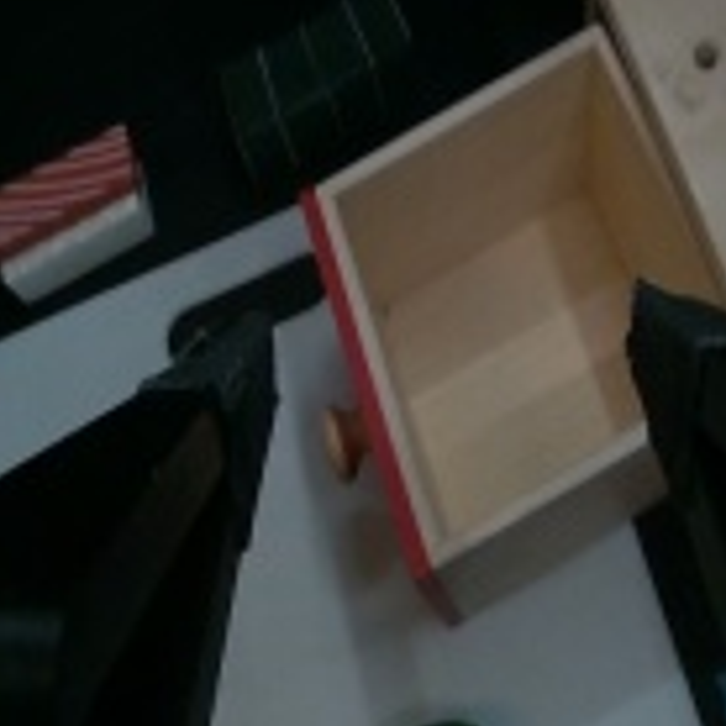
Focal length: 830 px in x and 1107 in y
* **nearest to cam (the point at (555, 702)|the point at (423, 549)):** the point at (423, 549)
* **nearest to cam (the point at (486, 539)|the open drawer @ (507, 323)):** the point at (486, 539)
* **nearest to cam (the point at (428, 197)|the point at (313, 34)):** the point at (428, 197)
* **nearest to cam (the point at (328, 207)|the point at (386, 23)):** the point at (328, 207)
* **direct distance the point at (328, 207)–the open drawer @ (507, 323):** 104mm
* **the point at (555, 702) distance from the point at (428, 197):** 156mm
